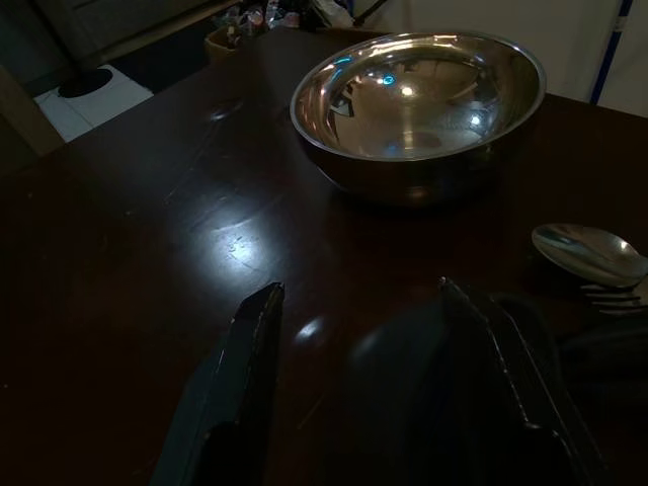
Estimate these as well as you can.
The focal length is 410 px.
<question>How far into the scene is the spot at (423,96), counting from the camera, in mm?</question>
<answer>318 mm</answer>
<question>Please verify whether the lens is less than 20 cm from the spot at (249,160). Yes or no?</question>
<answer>No</answer>
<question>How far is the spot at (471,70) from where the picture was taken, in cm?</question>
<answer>30.7 cm</answer>
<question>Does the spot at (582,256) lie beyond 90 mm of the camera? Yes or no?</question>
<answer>Yes</answer>
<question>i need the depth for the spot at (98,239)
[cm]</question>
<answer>33.7 cm</answer>
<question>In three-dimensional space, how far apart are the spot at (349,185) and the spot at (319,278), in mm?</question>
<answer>64 mm</answer>
